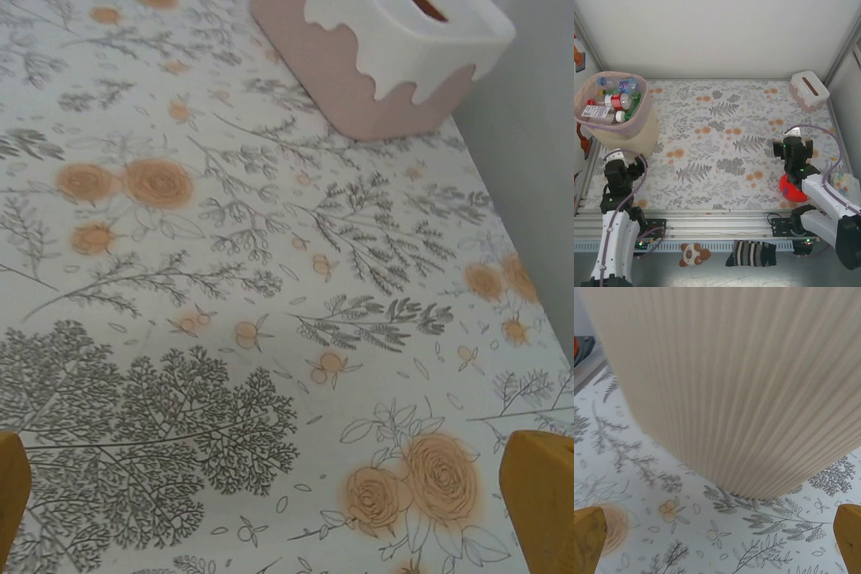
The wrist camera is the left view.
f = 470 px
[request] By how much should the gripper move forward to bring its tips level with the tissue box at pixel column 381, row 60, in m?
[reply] 0.258
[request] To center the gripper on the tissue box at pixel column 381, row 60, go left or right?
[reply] right
